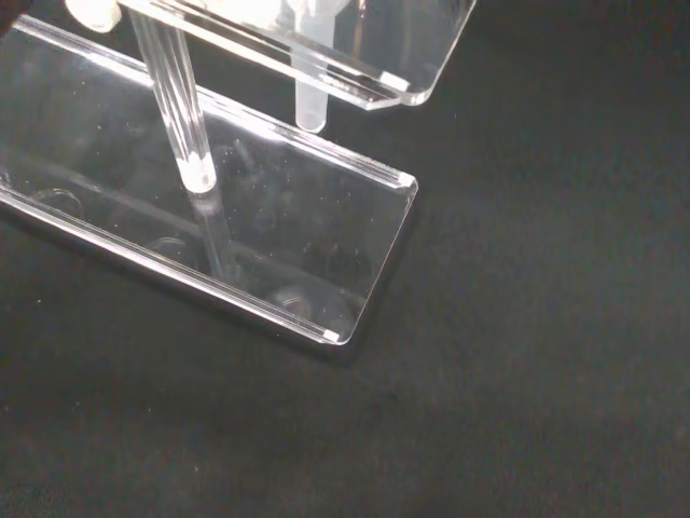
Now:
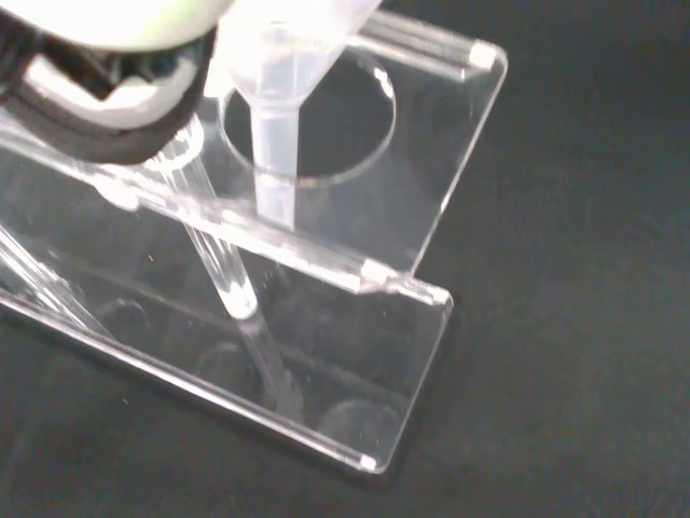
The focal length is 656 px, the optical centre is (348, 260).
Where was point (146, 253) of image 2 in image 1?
[85, 143]
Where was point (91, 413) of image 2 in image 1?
[12, 305]
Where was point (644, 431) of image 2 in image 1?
[573, 374]
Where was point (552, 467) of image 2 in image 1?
[481, 401]
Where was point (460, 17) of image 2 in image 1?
out of view
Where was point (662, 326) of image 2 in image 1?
[605, 276]
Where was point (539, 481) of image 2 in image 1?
[466, 413]
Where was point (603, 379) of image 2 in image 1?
[541, 321]
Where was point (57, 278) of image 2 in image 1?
out of view
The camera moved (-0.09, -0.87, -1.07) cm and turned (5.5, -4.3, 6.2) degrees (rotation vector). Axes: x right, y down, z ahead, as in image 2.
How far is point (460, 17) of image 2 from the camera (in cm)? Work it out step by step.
Match in image 1: out of view, so can't triangulate
Estimated depth ≈ 42.5 cm
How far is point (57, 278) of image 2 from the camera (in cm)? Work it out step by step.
Match in image 1: out of view, so can't triangulate
Estimated depth ≈ 34.8 cm
